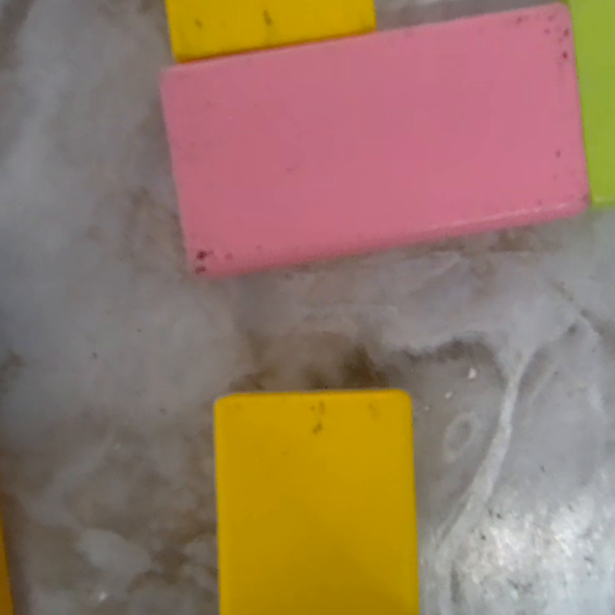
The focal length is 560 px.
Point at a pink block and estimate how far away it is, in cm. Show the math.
Position in the image: (409, 135)
Edges: (175, 174), (579, 108)
Size in the image = sqrt((579 - 175)**2 + (174 - 108)**2) = 409 px
Actual size ~ 5.9 cm
Depth = focal length * actual size / size in the image = 560 * 5.9 / 409 = 8.1 cm
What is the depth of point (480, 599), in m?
0.103
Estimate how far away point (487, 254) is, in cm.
9.8
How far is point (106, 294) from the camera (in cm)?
9.6
